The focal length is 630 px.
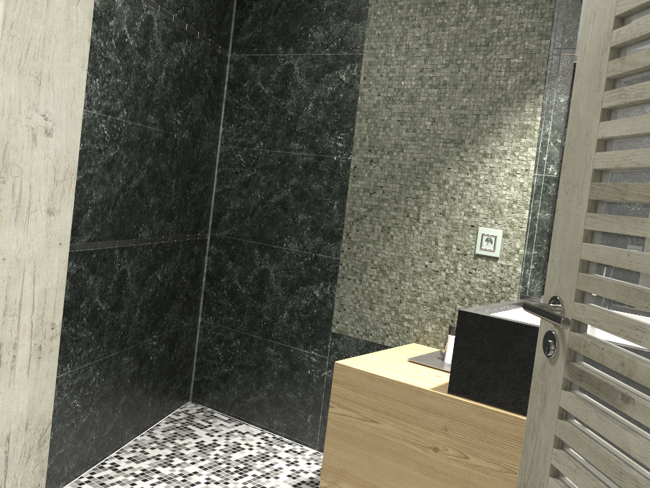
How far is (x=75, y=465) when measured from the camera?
3.02 m

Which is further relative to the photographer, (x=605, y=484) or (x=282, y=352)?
(x=282, y=352)

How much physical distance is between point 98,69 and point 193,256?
1.42m

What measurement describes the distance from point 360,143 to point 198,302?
1.51m

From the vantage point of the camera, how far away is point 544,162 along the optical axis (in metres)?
2.72

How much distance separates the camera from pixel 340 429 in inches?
103

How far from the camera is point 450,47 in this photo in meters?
3.04

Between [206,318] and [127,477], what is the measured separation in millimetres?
1198

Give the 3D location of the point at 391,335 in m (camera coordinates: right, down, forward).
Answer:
(0.34, 0.48, 3.23)

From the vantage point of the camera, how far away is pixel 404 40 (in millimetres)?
3208

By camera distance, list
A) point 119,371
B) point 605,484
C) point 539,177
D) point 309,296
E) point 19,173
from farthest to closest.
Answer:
point 309,296 > point 119,371 > point 539,177 > point 605,484 > point 19,173

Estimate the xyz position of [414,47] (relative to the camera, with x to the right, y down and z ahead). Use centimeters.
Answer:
(45, -101, 317)

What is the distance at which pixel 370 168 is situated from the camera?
10.9 ft

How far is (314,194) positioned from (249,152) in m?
0.58

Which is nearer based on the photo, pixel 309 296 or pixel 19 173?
pixel 19 173

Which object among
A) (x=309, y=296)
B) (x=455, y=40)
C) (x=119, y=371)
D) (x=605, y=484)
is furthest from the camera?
(x=309, y=296)

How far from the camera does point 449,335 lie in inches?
109

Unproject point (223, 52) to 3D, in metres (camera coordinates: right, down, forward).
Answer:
(-0.60, -1.15, 3.93)

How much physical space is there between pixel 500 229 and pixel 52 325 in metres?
2.31

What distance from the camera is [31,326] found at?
2.61 feet

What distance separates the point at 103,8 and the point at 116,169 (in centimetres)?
68

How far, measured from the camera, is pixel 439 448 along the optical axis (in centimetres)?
233

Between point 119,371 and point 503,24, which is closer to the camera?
point 503,24
